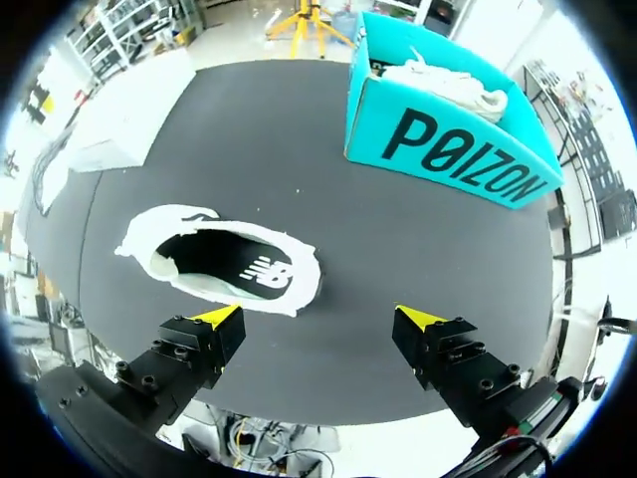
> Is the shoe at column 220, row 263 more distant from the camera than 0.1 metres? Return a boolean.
true
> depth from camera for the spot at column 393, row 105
It's 0.183 metres away.
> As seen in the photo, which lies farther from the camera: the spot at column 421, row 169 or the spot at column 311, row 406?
The farther one is the spot at column 421, row 169.
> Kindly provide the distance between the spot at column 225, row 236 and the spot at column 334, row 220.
roughly 0.144 metres
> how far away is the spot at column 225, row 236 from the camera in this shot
Approximately 0.226 metres.
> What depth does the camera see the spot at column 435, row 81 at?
It's 0.267 metres away.
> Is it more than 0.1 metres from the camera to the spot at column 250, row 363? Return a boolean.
true
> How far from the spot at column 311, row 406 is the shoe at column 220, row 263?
It comes to 0.236 metres.
